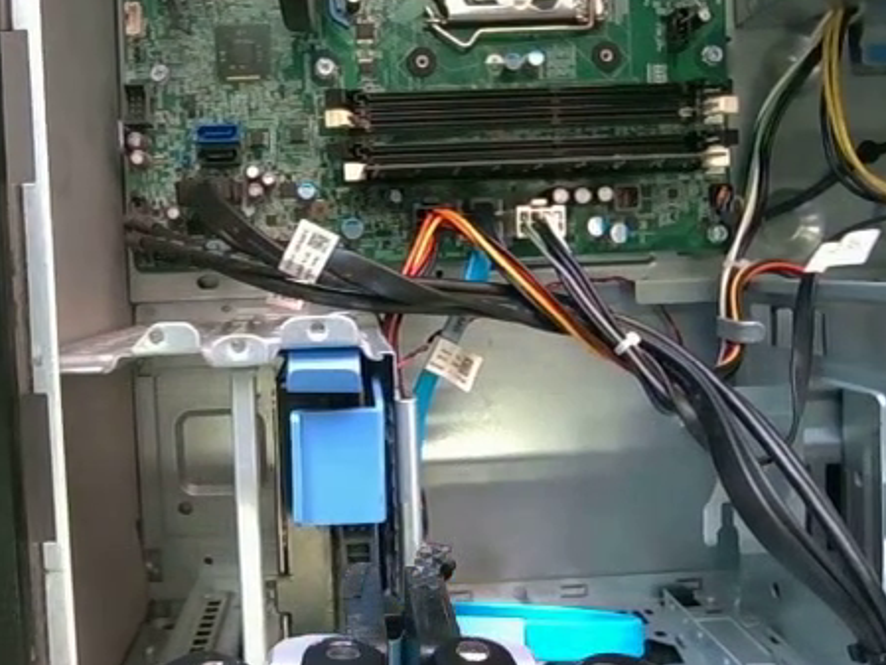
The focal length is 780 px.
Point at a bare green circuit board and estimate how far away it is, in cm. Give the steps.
Pixel: (212, 50)
Edge pixels: (125, 35), (725, 35)
Size in the image = 725 - 125 = 600 px
Actual size ~ 24.3 cm
Depth = focal length * actual size / size in the image = 780 * 24.3 / 600 = 31.6 cm
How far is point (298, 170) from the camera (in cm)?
31.3
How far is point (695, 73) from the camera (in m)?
0.317
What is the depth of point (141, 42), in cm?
31.2
